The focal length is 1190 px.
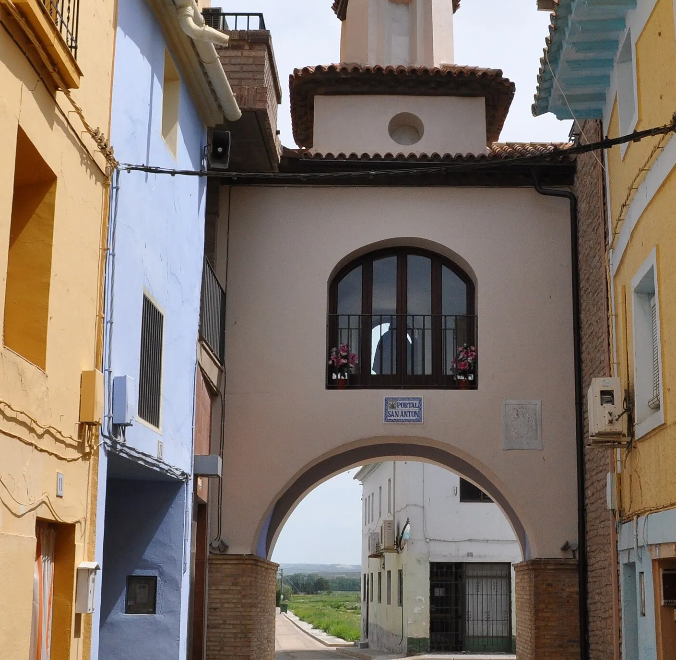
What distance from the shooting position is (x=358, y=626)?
59116 millimetres

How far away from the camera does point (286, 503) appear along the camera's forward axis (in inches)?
717

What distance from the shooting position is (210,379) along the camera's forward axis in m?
15.4

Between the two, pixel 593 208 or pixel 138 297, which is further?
pixel 593 208

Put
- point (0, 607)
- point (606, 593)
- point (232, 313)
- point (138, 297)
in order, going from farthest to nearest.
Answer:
point (232, 313)
point (606, 593)
point (138, 297)
point (0, 607)

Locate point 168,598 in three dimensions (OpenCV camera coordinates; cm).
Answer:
(-178, 282, 1255)

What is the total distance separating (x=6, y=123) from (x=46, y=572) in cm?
331

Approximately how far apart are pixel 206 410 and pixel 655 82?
7.32 m

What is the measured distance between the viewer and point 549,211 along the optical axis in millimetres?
17125

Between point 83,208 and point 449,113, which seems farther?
point 449,113

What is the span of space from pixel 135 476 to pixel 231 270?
5218mm

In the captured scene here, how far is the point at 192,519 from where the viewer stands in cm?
1395

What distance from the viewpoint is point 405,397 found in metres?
16.6

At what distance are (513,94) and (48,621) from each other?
13.2 m

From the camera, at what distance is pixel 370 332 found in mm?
17276

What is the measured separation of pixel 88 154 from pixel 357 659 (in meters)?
27.6

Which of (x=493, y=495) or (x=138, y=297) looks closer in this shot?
(x=138, y=297)

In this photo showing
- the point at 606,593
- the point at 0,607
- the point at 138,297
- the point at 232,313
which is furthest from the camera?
the point at 232,313

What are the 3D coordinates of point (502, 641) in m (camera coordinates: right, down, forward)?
(4.54, 8.58, 33.03)

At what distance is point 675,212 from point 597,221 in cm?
507

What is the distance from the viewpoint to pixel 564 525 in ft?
52.9

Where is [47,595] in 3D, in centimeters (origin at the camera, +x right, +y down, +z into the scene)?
(-207, 189, 853)

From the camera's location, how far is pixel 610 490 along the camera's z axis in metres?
13.4
